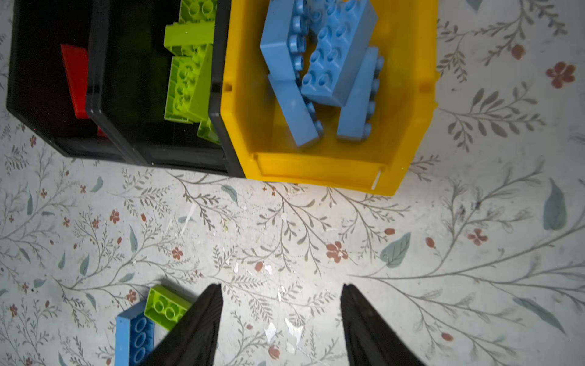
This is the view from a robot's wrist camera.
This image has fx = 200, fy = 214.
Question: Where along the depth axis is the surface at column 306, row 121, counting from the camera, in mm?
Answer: 165 mm.

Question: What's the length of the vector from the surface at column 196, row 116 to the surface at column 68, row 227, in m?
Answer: 0.266 m.

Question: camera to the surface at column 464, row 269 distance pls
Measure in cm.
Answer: 16.5 cm.

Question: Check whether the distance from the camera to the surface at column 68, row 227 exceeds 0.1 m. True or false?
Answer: True.

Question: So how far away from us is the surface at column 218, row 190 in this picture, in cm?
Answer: 22.6 cm.

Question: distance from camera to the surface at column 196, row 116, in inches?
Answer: 7.6 in.

